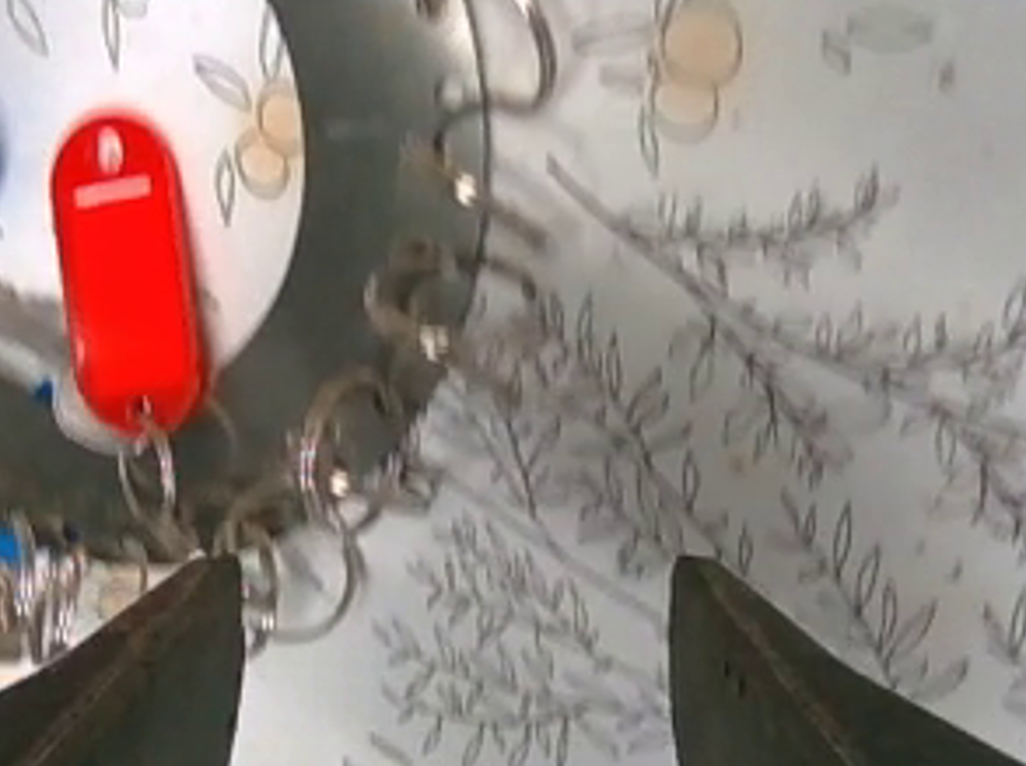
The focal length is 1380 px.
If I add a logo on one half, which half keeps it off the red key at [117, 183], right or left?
right
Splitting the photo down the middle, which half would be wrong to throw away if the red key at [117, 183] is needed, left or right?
left
